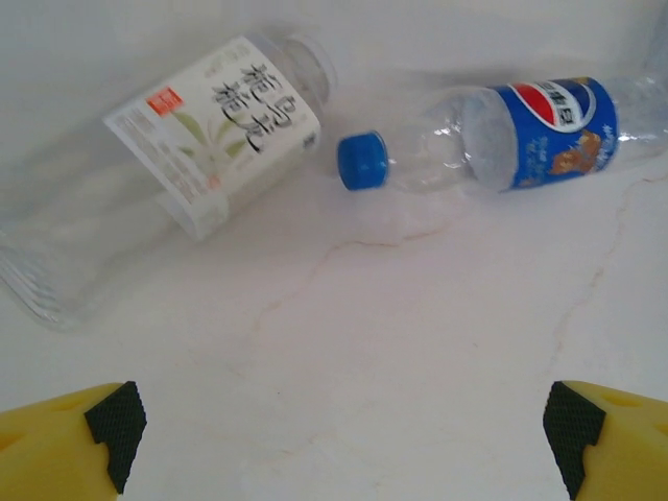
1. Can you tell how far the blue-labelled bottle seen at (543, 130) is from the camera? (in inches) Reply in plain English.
Along the camera's viewing axis, the blue-labelled bottle seen at (543, 130) is 9.0 in out.
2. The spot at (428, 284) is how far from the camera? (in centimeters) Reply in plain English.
The spot at (428, 284) appears at a camera distance of 24.8 cm.
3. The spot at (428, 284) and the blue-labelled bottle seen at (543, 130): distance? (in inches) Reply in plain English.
The real-world distance between the spot at (428, 284) and the blue-labelled bottle seen at (543, 130) is approximately 4.3 in.
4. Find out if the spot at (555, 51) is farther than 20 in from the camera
No.
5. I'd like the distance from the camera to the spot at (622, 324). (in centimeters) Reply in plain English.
The spot at (622, 324) has a depth from the camera of 27.6 cm.
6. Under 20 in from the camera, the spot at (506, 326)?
Yes.
